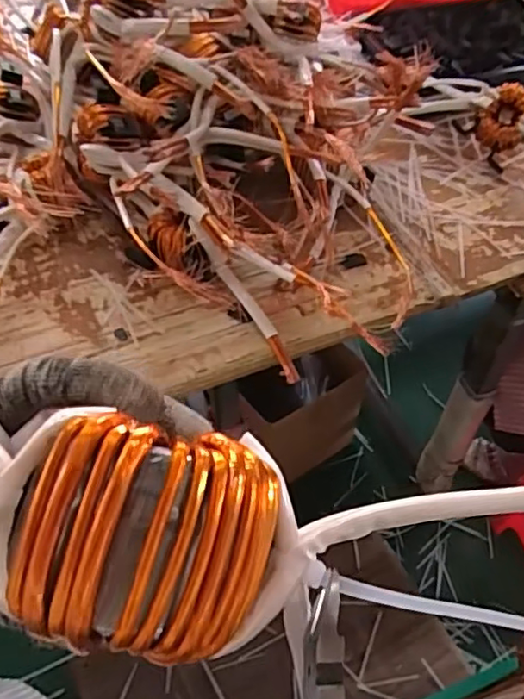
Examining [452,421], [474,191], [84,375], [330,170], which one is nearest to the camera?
[84,375]

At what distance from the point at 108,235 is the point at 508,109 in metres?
0.569

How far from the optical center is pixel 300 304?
71.3 cm

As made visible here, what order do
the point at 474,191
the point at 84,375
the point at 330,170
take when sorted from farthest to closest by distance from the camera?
the point at 474,191 > the point at 330,170 > the point at 84,375

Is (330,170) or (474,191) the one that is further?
(474,191)

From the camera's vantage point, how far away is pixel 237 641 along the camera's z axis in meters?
0.192

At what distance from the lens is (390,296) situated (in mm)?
718

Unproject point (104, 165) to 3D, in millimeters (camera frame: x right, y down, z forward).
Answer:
(-173, -204, 726)

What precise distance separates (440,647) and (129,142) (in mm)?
909

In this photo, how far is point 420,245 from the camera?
781mm

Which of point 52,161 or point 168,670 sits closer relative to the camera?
point 52,161

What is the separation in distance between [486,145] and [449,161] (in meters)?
0.056

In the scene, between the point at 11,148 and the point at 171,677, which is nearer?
the point at 11,148

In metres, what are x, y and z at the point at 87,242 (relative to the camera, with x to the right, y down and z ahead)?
(-0.212, -0.130, 0.794)

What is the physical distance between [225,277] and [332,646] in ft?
1.822

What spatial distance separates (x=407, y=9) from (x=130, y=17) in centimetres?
57.0

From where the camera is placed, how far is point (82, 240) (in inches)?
31.22

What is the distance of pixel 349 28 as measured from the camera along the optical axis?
3.367 feet

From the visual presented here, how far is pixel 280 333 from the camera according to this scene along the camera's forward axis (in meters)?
0.683

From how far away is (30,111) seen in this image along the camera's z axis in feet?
2.672

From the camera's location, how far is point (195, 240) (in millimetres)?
702

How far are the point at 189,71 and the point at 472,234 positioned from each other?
1.319 feet

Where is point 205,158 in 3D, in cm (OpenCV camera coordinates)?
(-6.8, -24.0, 80.7)
